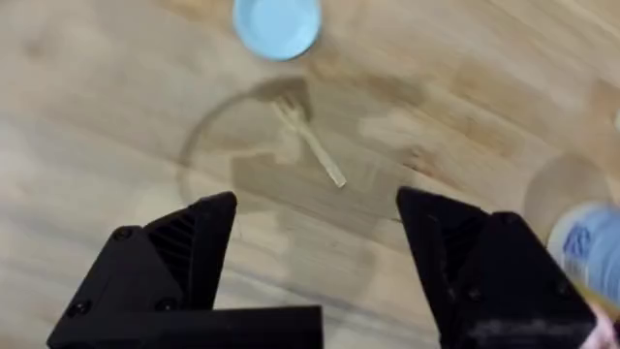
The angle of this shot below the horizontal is 76°.
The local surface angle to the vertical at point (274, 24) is 88°.
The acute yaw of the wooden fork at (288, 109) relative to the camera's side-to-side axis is 51°.
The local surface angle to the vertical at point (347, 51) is 90°.
